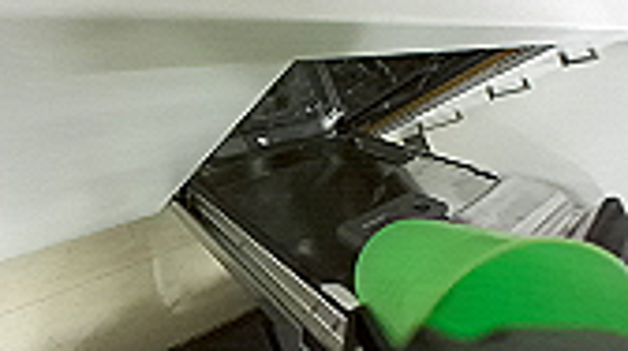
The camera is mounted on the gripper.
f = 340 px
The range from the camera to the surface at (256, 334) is 0.753 m.
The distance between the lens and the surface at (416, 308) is 0.141 m.
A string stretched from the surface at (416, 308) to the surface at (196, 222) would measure 0.562 m.
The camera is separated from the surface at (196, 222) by 0.637 m.
